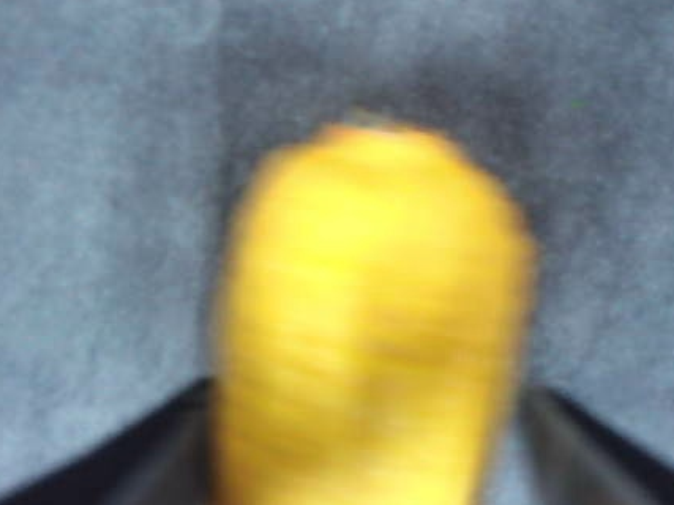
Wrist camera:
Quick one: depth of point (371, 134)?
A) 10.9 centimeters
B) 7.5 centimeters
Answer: A
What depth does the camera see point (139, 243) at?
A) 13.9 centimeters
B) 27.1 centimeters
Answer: A
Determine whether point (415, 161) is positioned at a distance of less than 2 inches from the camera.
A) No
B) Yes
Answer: A
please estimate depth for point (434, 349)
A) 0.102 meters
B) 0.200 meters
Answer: A
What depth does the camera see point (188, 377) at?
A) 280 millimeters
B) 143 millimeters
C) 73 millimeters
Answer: B
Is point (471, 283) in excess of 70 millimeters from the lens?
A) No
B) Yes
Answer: B
